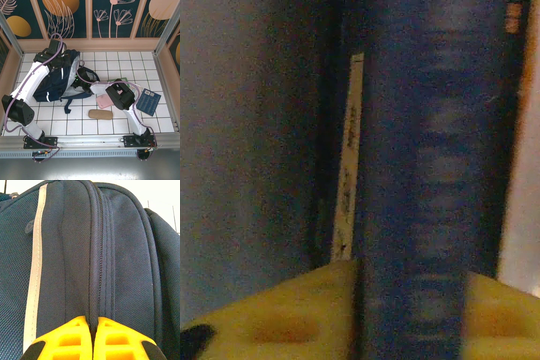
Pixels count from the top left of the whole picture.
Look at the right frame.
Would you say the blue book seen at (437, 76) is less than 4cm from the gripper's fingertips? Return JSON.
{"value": false}
